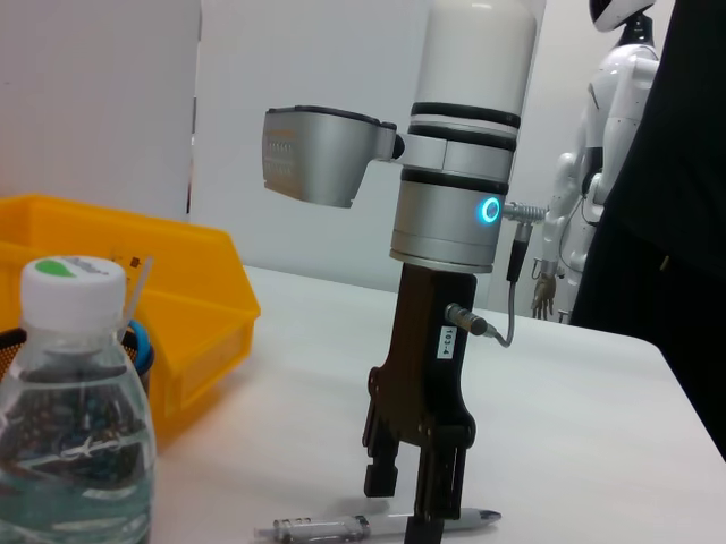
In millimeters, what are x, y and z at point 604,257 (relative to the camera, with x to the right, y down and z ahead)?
(394, -26, 1102)

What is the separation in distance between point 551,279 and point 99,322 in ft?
7.64

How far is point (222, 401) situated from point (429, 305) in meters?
0.26

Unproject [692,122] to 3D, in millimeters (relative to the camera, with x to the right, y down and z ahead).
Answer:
(471, -212, 974)

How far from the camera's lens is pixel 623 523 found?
44.7cm

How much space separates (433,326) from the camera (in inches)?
13.19

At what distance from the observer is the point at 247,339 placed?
55.0 centimetres

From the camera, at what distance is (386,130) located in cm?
31.6

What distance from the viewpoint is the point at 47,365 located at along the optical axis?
23.1 cm

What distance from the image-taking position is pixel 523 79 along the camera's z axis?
32.3 centimetres

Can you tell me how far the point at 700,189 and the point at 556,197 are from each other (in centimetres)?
134.3

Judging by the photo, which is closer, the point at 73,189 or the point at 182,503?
the point at 182,503

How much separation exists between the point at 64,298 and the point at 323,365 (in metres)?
0.41

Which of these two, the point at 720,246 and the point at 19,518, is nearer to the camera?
the point at 19,518

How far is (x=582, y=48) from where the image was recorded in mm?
2386

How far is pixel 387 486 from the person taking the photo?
415 millimetres

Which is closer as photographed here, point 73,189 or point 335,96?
point 73,189
